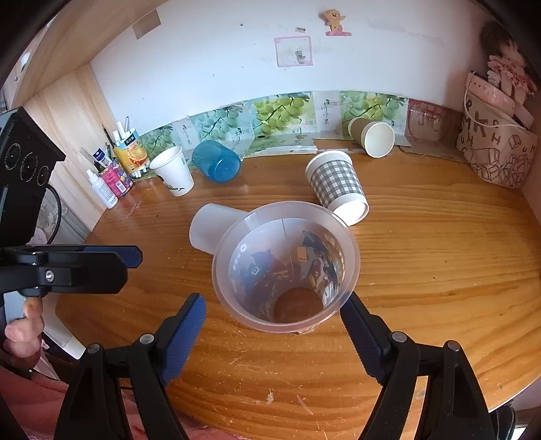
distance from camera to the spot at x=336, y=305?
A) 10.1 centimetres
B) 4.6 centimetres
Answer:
A)
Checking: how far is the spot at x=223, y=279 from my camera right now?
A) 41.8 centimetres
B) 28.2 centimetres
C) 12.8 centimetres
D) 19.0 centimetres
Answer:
C)
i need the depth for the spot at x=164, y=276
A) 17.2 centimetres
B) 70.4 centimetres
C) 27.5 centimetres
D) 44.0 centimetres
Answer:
C)
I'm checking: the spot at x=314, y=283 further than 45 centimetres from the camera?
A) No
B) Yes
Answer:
A)
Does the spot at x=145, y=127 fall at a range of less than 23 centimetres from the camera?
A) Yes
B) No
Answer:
B)
